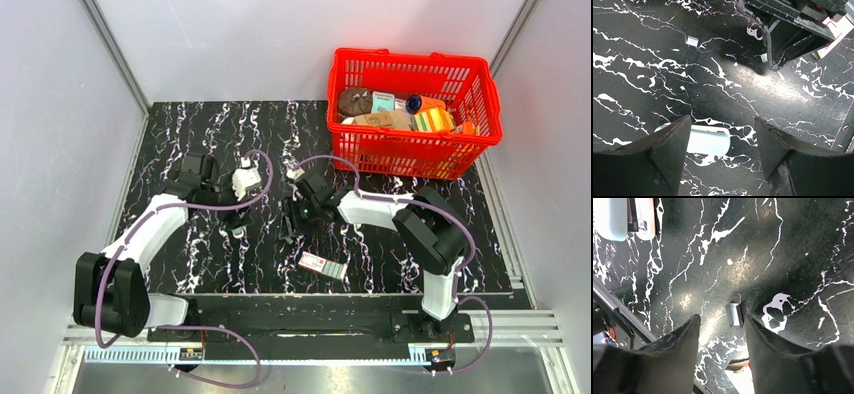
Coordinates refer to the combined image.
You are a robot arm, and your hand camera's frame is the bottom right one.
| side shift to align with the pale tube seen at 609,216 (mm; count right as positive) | -101 |
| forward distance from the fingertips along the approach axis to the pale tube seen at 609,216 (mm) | 65 |
